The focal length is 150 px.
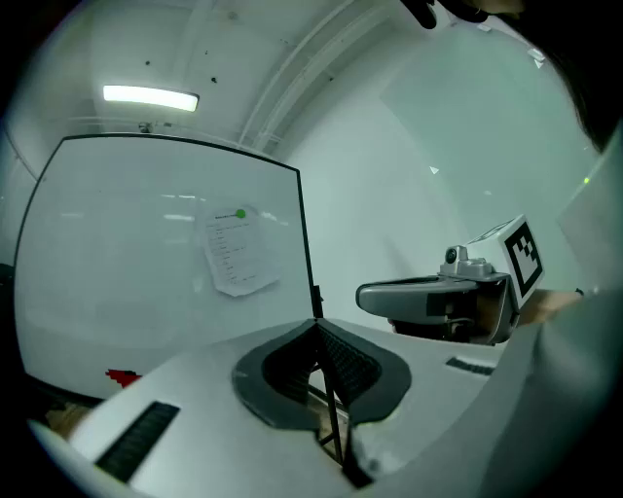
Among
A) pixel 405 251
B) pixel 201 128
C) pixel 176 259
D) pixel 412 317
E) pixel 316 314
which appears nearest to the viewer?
pixel 412 317

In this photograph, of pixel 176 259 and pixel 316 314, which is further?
pixel 316 314

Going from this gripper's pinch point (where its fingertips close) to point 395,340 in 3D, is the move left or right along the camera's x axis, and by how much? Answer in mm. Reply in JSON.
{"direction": "right", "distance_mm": 35}

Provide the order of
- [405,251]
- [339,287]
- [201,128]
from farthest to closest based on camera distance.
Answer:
[201,128] > [339,287] > [405,251]

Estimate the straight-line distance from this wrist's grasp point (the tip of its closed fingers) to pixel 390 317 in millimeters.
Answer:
61

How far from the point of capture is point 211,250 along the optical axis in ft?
1.290

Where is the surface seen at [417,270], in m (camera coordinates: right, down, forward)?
(0.564, 0.127, 0.685)

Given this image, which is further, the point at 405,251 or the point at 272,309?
the point at 405,251

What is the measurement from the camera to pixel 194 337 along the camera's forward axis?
297 mm

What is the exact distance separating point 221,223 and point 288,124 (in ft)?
7.743

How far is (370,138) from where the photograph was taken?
943mm

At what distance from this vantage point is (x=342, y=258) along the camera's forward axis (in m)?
1.047

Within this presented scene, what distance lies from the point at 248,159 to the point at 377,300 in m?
0.694

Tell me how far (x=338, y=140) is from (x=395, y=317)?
151.8 centimetres

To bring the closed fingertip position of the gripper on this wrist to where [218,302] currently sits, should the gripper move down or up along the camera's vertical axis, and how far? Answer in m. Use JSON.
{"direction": "down", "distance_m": 0.107}

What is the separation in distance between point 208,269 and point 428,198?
1043mm

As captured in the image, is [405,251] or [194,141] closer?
[194,141]

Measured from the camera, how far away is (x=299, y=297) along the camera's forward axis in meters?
0.531

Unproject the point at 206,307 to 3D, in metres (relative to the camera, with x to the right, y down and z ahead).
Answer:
(-0.295, 0.170, 0.343)

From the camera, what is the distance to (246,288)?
0.428 meters

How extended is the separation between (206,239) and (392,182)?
101.5cm

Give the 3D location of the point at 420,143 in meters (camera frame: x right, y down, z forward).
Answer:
(0.679, -0.655, 0.681)

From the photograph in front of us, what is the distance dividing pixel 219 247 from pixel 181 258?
0.382ft

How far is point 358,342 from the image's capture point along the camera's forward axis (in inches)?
2.61

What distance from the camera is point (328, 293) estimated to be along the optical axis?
43.19 inches

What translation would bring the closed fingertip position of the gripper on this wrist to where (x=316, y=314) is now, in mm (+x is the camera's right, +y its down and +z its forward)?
(11, 215, 442)

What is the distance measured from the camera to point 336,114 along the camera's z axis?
1218mm
